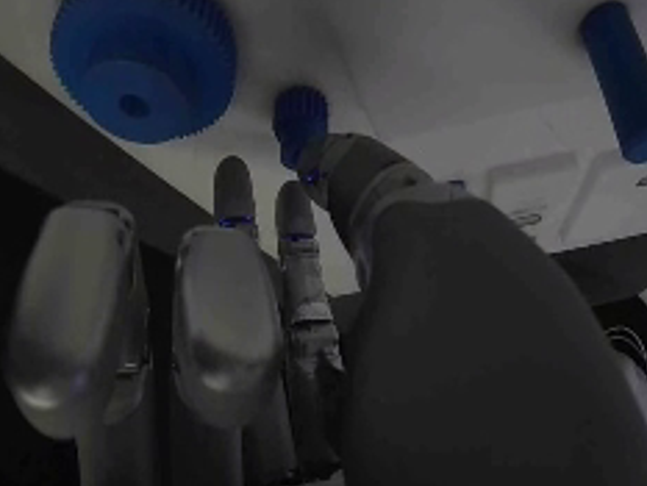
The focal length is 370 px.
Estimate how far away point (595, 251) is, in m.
0.349
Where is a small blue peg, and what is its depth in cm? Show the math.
Position in the image: (301, 118)
Opposite edges: (273, 126), (326, 126)
Size in the image = 326 - 273 = 53 px
Real size: about 1.9 cm
Depth = focal length * real size / size in the image = 370 * 1.9 / 53 = 13.3 cm
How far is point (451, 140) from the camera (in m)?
0.170
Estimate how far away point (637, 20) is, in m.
0.089
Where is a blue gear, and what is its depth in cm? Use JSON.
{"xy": [145, 40], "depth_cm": 8.9}
